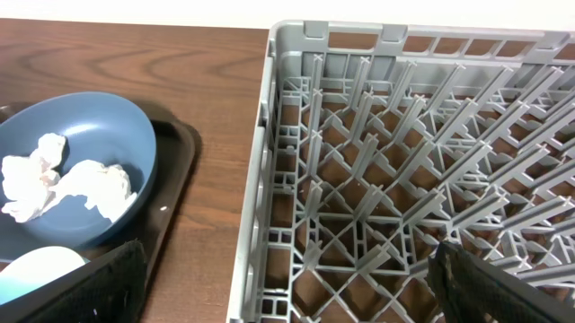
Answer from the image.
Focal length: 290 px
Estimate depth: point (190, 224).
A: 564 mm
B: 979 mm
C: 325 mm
C: 325 mm
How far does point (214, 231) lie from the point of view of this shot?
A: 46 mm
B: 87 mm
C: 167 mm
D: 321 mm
D: 321 mm
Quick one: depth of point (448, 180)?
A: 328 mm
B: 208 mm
A: 328 mm
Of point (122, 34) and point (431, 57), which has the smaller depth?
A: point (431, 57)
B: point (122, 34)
A: point (431, 57)
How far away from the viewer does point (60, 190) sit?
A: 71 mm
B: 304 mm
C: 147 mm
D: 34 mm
B: 304 mm
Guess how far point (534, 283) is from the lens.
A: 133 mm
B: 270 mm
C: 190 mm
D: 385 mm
B: 270 mm
